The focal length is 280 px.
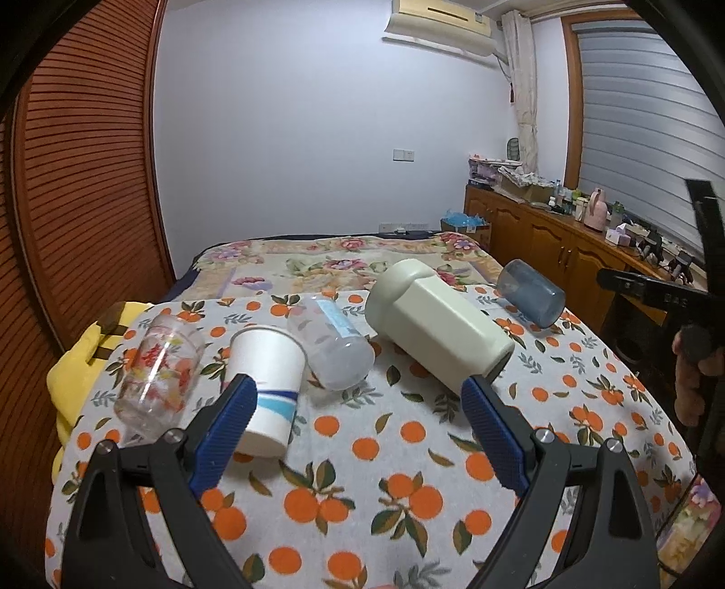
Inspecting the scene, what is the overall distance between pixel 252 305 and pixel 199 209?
196.8cm

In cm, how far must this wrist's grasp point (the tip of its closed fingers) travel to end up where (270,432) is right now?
7.8

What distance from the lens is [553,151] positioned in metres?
1.48

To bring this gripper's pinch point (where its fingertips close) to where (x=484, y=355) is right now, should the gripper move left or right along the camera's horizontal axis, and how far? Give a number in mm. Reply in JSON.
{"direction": "right", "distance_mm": 96}

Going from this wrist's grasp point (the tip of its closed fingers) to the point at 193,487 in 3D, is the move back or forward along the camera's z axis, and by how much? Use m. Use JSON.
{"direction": "back", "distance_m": 0.077}

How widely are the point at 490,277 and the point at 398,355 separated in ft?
3.03

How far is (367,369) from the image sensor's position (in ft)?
0.80

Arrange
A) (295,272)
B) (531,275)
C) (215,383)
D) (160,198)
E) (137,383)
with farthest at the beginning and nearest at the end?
(160,198) → (295,272) → (531,275) → (215,383) → (137,383)

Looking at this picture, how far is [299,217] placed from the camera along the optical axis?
2.04 meters

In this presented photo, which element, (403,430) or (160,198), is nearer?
(403,430)

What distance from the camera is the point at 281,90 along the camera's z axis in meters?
1.49

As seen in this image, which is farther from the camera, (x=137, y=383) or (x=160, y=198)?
(x=160, y=198)

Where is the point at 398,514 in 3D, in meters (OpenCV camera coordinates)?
(0.026, 0.143, 0.145)

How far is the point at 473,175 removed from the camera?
201.8cm

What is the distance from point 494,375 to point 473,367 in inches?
2.03

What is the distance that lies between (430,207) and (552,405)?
2183 millimetres

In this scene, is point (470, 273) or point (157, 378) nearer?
point (157, 378)

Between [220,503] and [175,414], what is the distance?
0.08 meters

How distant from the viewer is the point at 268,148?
1707mm

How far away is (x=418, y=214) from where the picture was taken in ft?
7.21

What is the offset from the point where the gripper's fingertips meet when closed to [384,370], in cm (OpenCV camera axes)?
(2.4, 3.3, 13.7)

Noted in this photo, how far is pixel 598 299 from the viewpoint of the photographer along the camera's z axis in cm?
101.0

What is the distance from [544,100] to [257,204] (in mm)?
2399

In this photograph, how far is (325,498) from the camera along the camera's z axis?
15.4cm

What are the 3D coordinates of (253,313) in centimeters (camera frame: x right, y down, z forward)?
(-13.7, 1.6, 33.9)

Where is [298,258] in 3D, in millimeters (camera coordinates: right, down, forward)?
(-264, -181, 1155)

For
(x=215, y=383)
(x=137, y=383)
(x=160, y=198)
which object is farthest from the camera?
(x=160, y=198)
